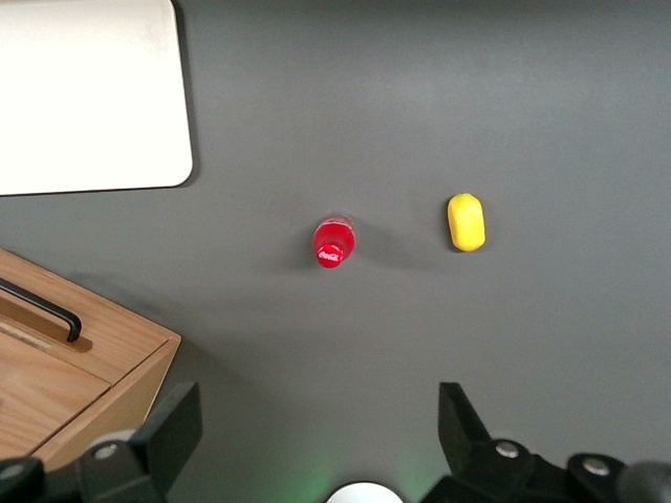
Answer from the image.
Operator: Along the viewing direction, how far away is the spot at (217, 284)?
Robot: Somewhere near 62.8 cm.
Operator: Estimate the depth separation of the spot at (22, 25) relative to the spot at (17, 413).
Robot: 12.9 cm.
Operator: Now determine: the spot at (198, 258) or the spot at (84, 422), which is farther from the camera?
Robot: The spot at (198, 258), it's more distant.
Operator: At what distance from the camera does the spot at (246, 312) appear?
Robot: 63.7 cm, roughly.
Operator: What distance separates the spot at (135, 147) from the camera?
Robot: About 58.6 cm.
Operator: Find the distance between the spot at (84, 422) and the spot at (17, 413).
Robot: The distance is about 6.5 cm.
